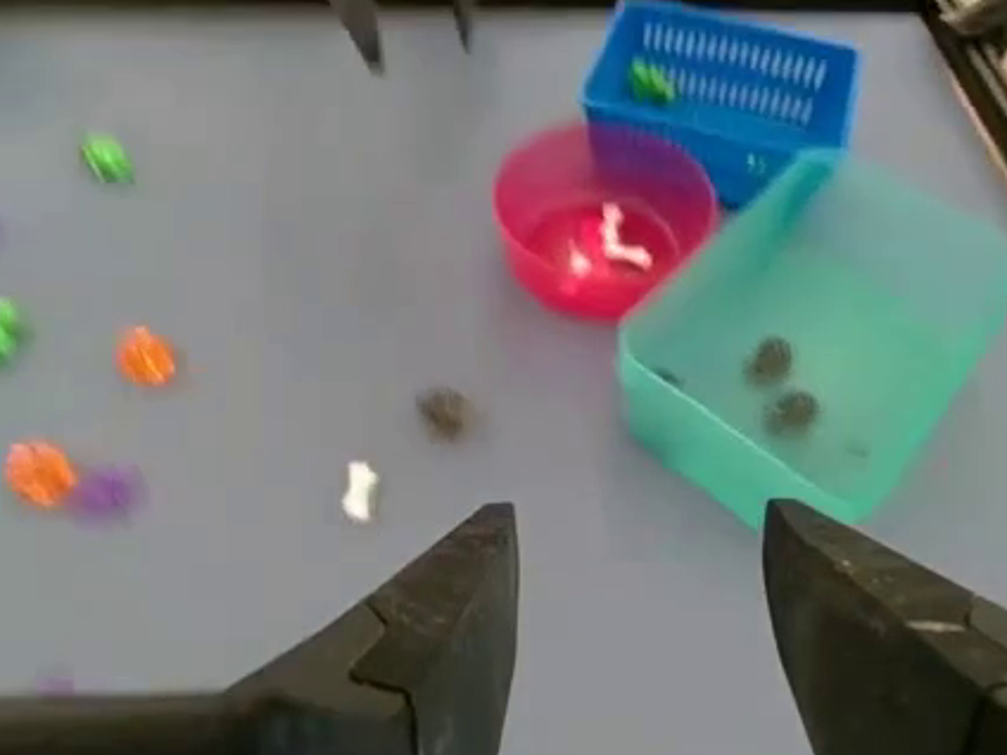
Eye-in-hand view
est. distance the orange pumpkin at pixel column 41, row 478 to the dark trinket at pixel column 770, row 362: 34.6 cm
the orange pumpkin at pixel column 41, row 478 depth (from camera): 34.3 cm
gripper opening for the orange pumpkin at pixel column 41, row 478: 3.0 cm
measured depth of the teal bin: 43.8 cm
